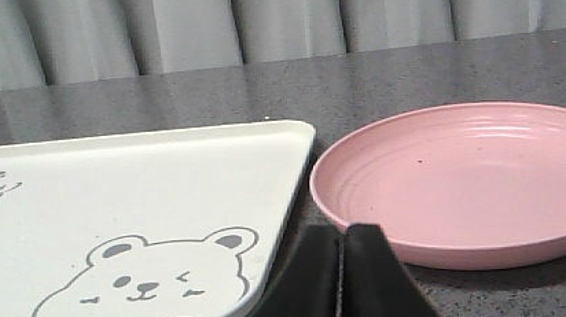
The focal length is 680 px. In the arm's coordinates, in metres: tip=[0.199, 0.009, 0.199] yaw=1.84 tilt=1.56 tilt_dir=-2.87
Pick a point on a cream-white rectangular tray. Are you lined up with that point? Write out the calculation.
Cream-white rectangular tray: at (128, 239)
Spot straight below the gripper: below the image
Gap right in the image ~ -0.151 m
Gap up in the image ~ 0.266 m
Image right, in the arm's axes = (cos(yaw), sin(yaw)) = (cos(1.84), sin(1.84)) = (-0.266, 0.964)
Image up, in the arm's axes = (-sin(yaw), cos(yaw)) = (-0.964, -0.266)
Move = gap right * image right + gap up * image up = -0.151 * (-0.266, 0.964) + 0.266 * (-0.964, -0.266) = (-0.216, -0.216) m
Goal = tip + move = (0.199, 0.009) + (-0.216, -0.216) = (-0.017, -0.207) m
Length of the move = sqrt((-0.216)**2 + (-0.216)**2) = 0.305 m
Lined up (within 0.02 m)? 0.305 >= 0.02, so no
